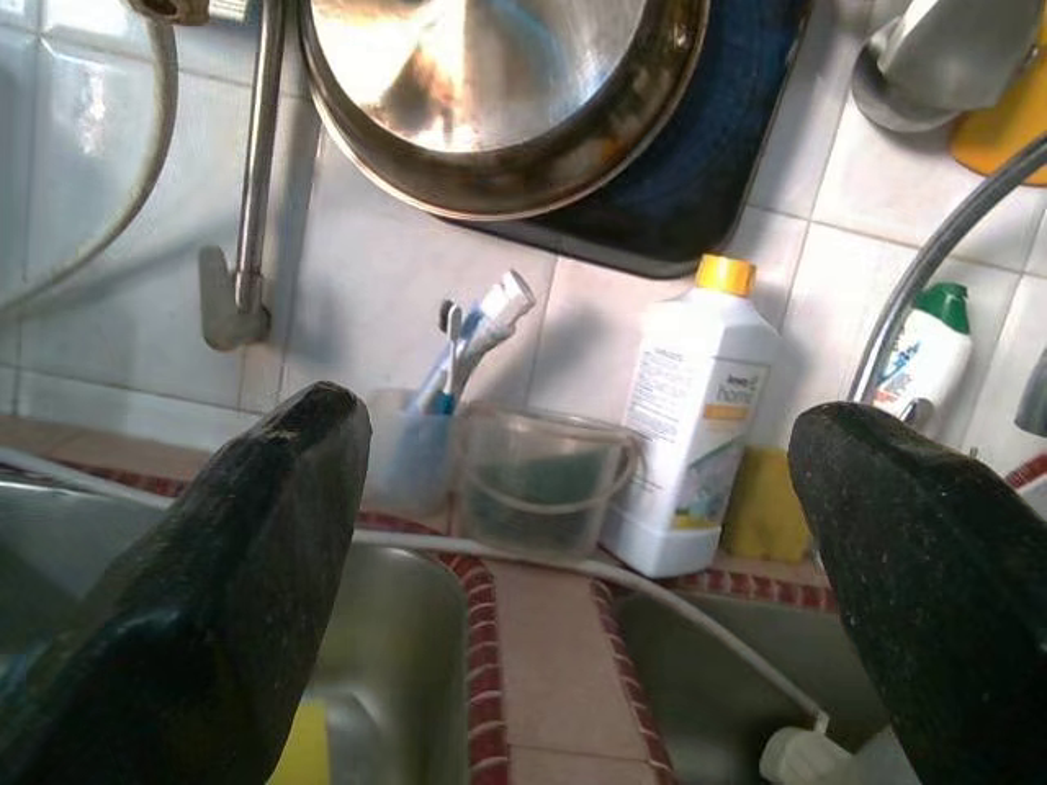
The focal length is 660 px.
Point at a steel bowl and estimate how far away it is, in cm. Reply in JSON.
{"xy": [485, 110], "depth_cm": 40.7}
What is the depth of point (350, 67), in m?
0.417
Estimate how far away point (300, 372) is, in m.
0.512
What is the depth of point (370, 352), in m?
0.513
